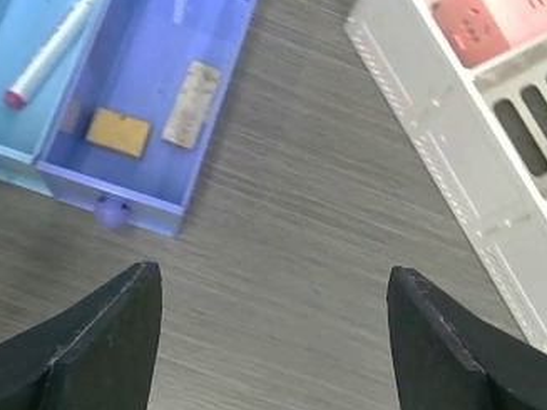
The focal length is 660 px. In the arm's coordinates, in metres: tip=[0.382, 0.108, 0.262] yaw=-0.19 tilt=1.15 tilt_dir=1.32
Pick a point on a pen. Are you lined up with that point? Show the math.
Pen: at (19, 96)
Spot straight below the gripper: (215, 339)
Gap right in the picture ≈ -0.122 m
Gap up in the picture ≈ 0.136 m
Picture right, in the arm's axes = (cos(yaw), sin(yaw)) = (cos(-0.19), sin(-0.19)) = (0.982, -0.189)
Picture up, in the arm's axes = (-sin(yaw), cos(yaw)) = (0.189, 0.982)
Move = gap right * picture right + gap up * picture up = -0.122 * (0.982, -0.189) + 0.136 * (0.189, 0.982) = (-0.094, 0.157) m
Target = tip + move = (0.382, 0.108) + (-0.094, 0.157) = (0.288, 0.265) m
Distance to move = sqrt((-0.094)^2 + 0.157^2) = 0.183 m
Lined up (within 0.02 m)? 0.183 >= 0.02, so no
